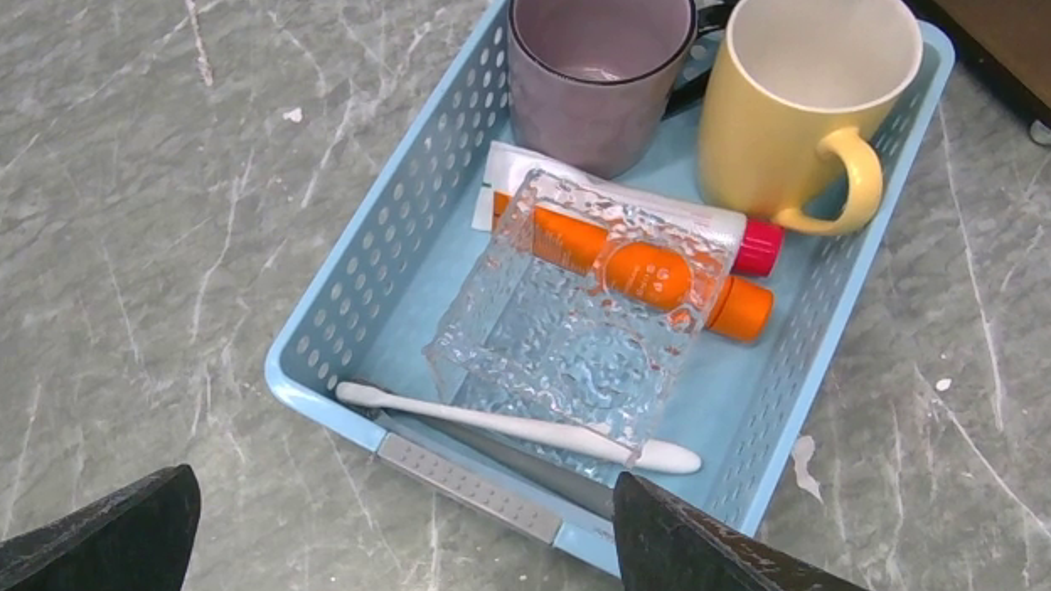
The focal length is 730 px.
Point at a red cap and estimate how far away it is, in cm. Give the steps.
Pixel: (758, 250)
Opposite edges: (750, 274), (767, 223)
Size in pixels = sqrt((767 - 750)^2 + (274 - 223)^2) = 54 px
Actual size: about 2.6 cm
Distance = focal length * actual size / size in pixels = 730 * 2.6 / 54 = 35.1 cm
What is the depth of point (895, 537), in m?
0.345
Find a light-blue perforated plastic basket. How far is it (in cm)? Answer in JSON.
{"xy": [357, 330], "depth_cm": 37.9}
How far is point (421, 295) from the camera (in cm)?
41.2
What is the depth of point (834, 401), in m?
0.368
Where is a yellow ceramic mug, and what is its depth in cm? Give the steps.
Pixel: (819, 56)
Opposite edges: (711, 74), (880, 122)
Size in pixels = sqrt((880 - 711)^2 + (122 - 74)^2) = 176 px
Actual size: about 7.4 cm
Distance = focal length * actual size / size in pixels = 730 * 7.4 / 176 = 30.7 cm
